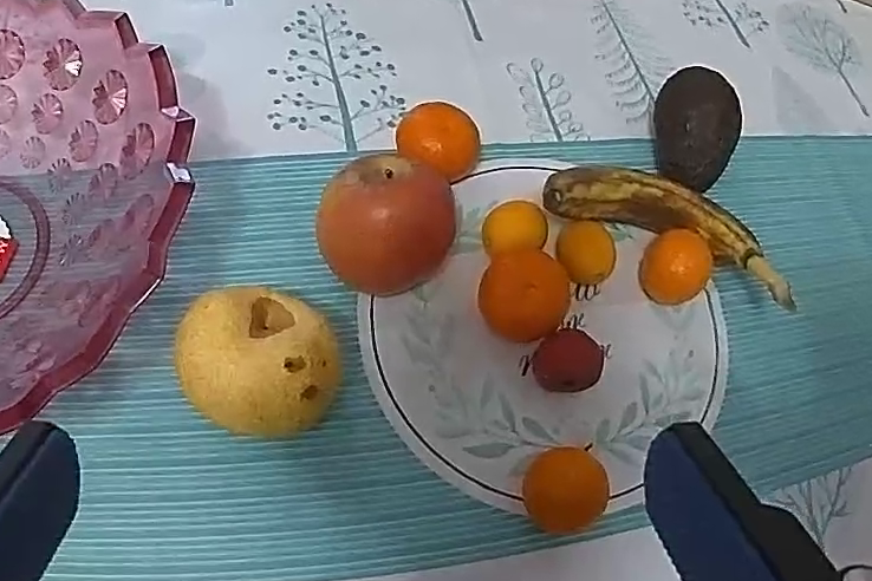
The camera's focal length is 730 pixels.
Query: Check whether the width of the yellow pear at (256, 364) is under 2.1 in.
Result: no
